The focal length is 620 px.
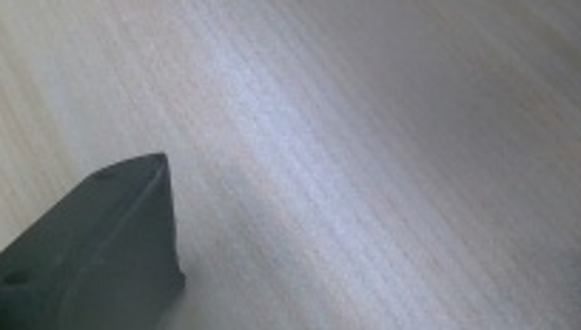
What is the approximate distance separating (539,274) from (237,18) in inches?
3.10

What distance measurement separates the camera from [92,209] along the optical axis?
0.074 meters

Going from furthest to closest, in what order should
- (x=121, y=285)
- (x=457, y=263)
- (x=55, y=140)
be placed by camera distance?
(x=55, y=140), (x=457, y=263), (x=121, y=285)

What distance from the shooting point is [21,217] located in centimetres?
11.6

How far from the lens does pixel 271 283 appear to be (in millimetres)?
105

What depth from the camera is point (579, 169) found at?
0.107 meters

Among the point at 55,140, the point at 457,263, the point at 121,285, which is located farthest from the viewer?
the point at 55,140

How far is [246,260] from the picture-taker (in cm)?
10.7

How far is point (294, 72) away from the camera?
12.4 centimetres

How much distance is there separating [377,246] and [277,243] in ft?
0.056

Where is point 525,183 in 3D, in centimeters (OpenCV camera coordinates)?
(4.2, 0.3, 10.7)

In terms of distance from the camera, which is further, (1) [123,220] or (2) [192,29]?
(2) [192,29]

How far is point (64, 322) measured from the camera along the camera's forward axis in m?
0.061

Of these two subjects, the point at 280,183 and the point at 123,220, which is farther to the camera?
the point at 280,183

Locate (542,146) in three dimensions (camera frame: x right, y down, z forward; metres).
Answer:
(0.047, -0.003, 0.110)

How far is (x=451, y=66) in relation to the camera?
0.120m

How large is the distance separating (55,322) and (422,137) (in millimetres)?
74

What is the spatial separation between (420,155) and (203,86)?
0.045 metres

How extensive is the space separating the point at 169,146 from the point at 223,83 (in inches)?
0.65

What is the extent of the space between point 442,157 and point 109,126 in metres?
0.063

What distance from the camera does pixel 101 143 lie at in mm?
121

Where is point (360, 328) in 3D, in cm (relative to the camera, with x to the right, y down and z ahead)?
(1.1, 2.6, 9.9)

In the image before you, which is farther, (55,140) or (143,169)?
(55,140)
